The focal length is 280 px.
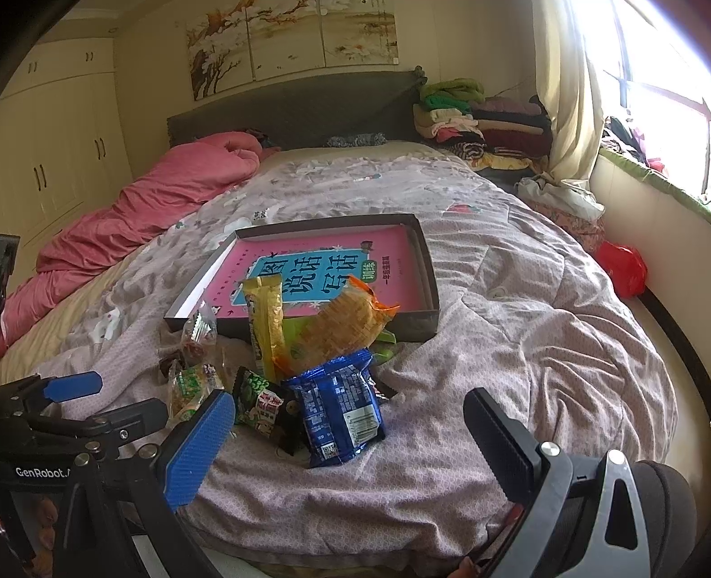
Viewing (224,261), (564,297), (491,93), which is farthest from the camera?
(491,93)

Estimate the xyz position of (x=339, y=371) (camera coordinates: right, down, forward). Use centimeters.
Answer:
(-1.1, 5.6, 18.4)

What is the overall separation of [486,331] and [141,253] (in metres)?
0.71

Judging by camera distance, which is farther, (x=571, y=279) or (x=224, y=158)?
(x=224, y=158)

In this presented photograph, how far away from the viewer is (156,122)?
1.78m

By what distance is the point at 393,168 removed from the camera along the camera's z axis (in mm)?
883

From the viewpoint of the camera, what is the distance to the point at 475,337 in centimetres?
23.9

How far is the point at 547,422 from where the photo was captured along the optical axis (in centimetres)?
17.1

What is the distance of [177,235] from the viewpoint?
56.5cm

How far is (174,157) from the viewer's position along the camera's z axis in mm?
684

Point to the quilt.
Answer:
(511, 356)

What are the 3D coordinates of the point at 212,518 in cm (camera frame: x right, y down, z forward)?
(-10.8, 17.1, 13.2)

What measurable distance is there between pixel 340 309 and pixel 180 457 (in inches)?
6.37

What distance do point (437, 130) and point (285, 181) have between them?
1.21m

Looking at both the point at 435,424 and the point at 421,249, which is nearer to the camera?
the point at 435,424

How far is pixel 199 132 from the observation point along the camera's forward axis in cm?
182.6

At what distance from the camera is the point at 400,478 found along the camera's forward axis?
0.493 feet

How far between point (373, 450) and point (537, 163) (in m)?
1.93

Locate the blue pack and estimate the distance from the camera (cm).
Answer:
(337, 409), 17.2 cm
